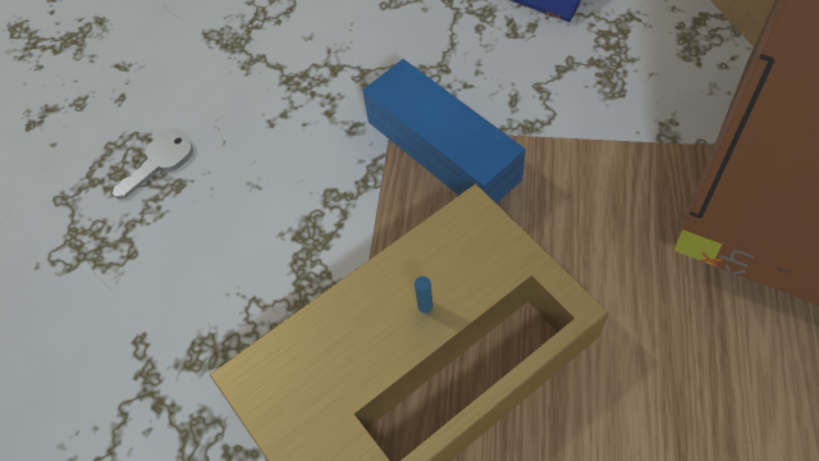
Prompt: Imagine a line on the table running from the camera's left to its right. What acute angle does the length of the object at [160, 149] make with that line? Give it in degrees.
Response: 48

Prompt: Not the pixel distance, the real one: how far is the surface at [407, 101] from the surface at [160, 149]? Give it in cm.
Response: 12.3

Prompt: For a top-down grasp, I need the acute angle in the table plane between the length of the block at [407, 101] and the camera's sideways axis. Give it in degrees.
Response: 46

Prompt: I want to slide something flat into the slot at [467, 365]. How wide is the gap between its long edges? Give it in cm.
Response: 2.4

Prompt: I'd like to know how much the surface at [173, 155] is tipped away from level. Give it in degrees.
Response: 1

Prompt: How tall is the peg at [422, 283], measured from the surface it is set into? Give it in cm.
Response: 2.0

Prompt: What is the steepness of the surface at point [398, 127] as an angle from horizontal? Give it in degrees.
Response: 89

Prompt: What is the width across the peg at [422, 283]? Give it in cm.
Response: 0.6

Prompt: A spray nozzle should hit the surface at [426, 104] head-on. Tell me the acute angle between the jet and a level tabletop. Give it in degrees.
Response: 90

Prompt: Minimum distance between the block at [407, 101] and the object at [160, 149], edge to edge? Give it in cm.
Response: 8.6

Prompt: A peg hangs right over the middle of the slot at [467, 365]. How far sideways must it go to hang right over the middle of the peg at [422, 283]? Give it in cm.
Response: 2.8

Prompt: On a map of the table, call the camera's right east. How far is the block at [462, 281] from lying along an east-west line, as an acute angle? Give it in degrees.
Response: 38

